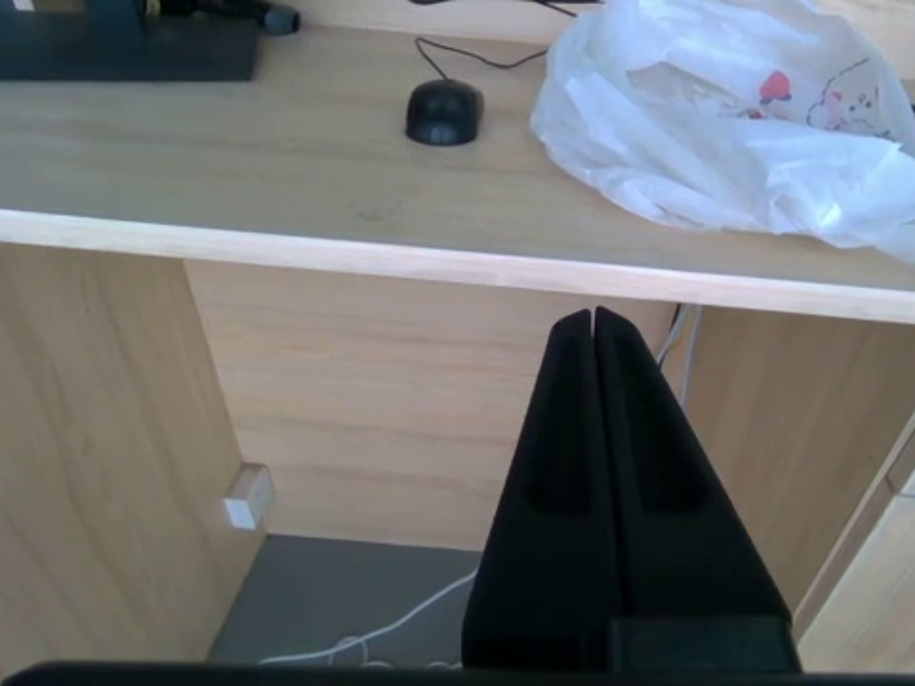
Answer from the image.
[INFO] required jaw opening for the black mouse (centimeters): 5
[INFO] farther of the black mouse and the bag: black mouse
